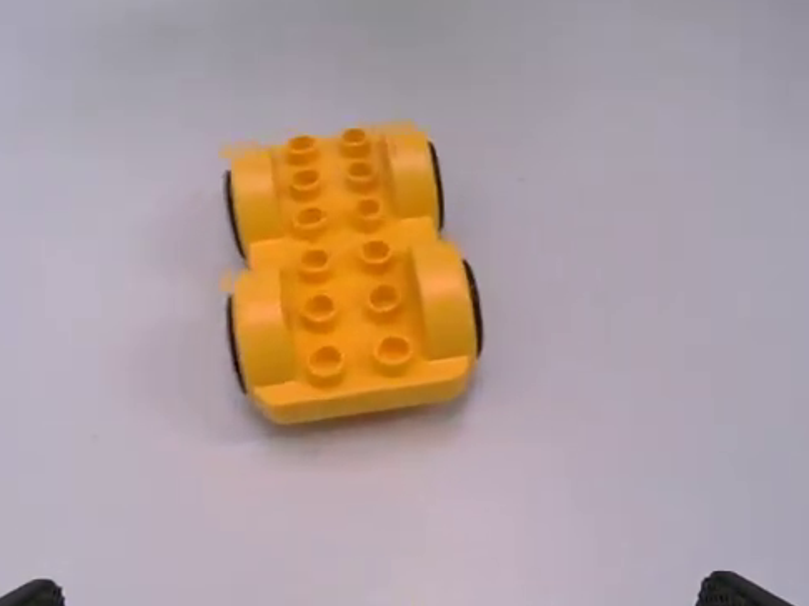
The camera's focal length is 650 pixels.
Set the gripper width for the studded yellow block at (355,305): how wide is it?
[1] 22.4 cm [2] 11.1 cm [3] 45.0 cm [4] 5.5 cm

4

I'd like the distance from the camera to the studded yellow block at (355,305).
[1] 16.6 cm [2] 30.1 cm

1

